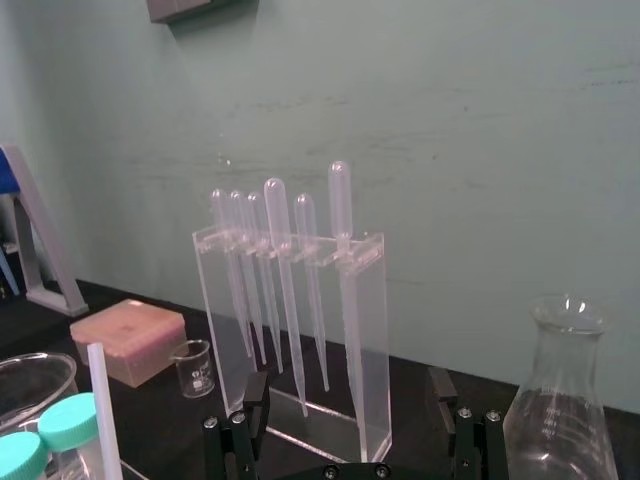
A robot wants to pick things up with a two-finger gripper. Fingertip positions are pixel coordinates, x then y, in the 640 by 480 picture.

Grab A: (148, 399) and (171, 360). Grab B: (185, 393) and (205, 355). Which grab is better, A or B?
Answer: B

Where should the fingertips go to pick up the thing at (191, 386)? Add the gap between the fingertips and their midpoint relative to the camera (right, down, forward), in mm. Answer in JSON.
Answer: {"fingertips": [[159, 393], [226, 353]], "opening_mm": 83, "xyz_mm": [-140, 137, 427]}

